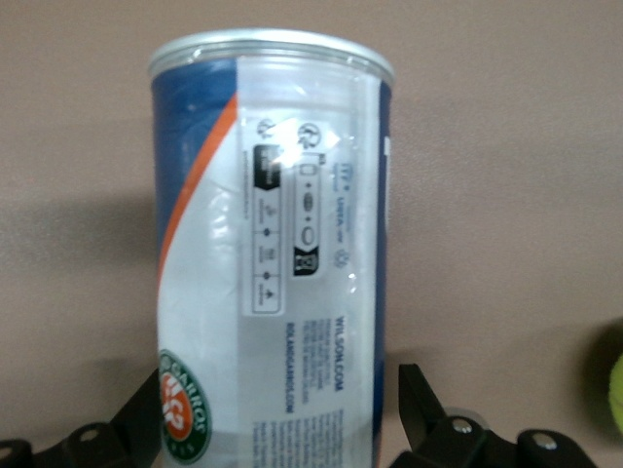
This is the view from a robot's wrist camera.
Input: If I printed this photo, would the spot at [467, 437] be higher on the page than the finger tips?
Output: no
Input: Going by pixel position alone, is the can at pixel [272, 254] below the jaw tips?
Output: no
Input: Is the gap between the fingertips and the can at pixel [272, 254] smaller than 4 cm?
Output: no
